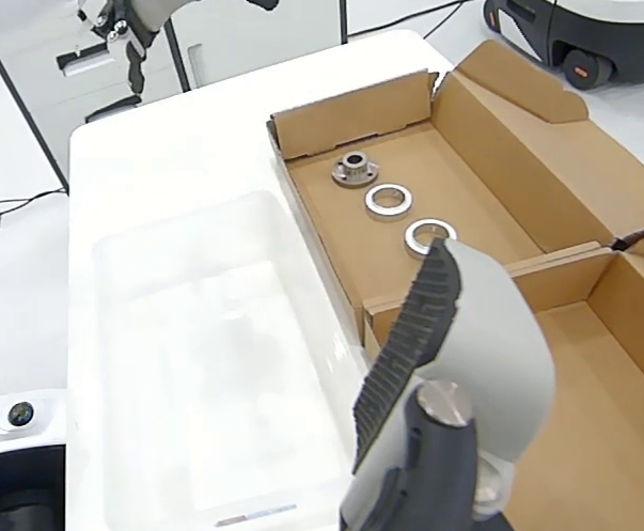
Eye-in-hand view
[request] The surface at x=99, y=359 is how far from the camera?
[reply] around 50.6 centimetres
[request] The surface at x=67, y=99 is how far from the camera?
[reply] around 103.2 centimetres
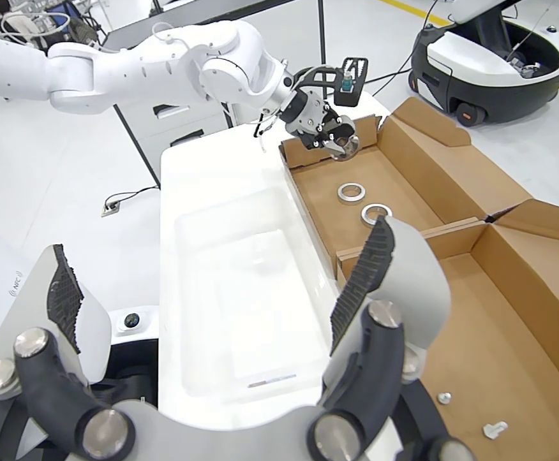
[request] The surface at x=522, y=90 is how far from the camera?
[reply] around 158.4 centimetres
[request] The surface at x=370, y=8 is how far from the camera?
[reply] around 313.0 centimetres
